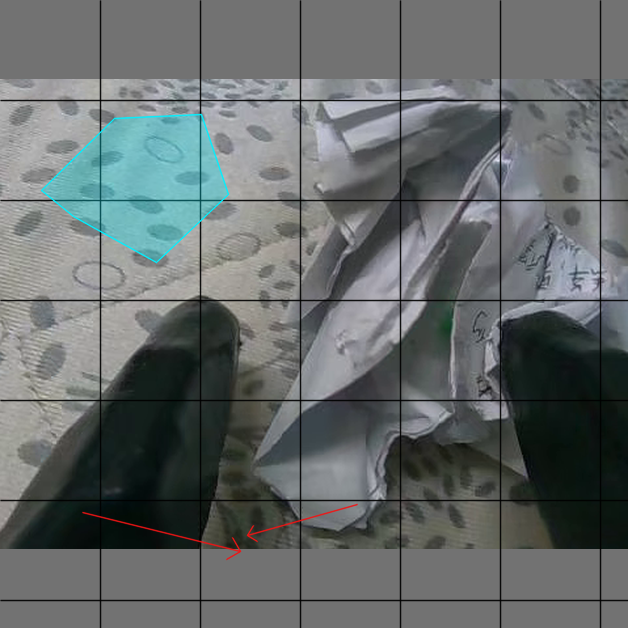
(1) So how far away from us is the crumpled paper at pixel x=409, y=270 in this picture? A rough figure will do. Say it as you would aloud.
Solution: one hundred one millimetres
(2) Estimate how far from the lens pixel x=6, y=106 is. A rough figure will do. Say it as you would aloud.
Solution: one hundred thirty-seven millimetres
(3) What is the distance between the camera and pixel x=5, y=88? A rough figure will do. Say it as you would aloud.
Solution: one hundred forty millimetres
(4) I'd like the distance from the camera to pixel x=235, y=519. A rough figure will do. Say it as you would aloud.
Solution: ninety-three millimetres
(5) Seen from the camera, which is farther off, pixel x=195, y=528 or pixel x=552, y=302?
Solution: pixel x=552, y=302
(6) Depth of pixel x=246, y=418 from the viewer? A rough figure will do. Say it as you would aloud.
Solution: one hundred three millimetres
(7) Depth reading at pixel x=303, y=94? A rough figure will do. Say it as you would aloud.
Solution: one hundred fifty-four millimetres
